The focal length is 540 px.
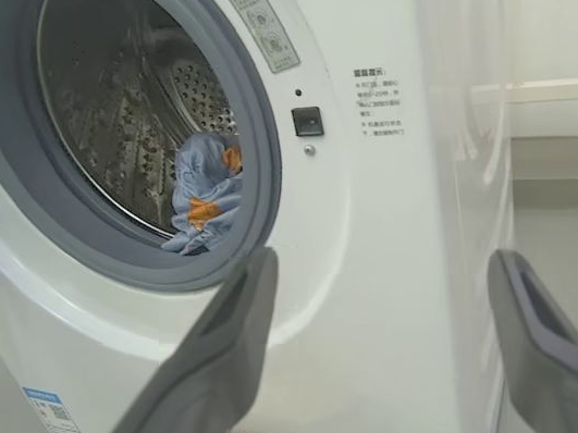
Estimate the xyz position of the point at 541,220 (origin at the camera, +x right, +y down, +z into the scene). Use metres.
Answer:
(0.549, 0.008, 1.110)

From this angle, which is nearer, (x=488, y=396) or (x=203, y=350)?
(x=203, y=350)

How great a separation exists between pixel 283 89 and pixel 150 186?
47.9 centimetres

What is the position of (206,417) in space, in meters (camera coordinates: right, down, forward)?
(-0.011, 0.027, 0.073)

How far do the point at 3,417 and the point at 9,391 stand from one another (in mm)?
70

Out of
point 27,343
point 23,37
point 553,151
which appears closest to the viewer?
point 23,37

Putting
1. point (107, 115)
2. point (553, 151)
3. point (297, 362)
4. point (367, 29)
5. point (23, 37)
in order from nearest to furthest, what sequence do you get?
point (367, 29)
point (297, 362)
point (23, 37)
point (107, 115)
point (553, 151)

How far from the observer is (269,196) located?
45.1 cm

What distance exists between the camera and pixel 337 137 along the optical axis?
395mm

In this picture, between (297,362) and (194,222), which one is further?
(194,222)

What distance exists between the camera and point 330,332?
469 millimetres

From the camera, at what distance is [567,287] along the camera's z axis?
34.72 inches

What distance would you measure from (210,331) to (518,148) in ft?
4.358

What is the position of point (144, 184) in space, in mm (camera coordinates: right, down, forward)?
(-214, -48, 832)

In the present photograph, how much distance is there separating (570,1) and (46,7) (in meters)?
1.056

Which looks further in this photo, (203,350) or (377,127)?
(377,127)

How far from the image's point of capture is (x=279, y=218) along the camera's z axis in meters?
0.461

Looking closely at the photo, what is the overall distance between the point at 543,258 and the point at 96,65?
2.742ft

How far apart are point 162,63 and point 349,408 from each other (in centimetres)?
62.7

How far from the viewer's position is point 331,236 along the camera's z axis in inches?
17.25

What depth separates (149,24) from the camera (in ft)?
2.821

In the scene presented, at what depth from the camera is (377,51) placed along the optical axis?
1.104 feet

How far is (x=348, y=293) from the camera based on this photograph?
0.439 m
